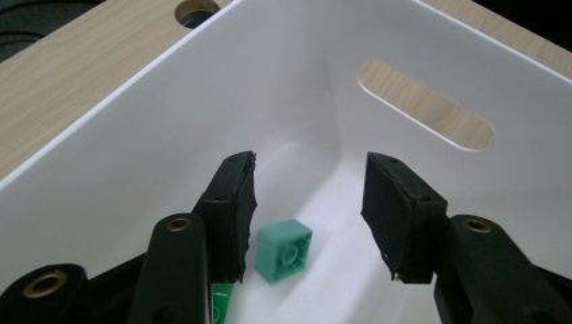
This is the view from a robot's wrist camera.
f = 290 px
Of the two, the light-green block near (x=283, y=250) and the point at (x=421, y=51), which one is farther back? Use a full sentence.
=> Of the two, the light-green block near (x=283, y=250) and the point at (x=421, y=51), the farther is the light-green block near (x=283, y=250).
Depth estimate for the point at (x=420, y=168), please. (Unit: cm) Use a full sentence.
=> The point at (x=420, y=168) is at a depth of 20.2 cm.
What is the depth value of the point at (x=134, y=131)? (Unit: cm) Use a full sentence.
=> Measured from the camera, the point at (x=134, y=131) is 11.3 cm away.
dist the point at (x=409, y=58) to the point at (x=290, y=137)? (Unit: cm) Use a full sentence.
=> Taking depth into account, the point at (x=409, y=58) and the point at (x=290, y=137) are 11.7 cm apart.
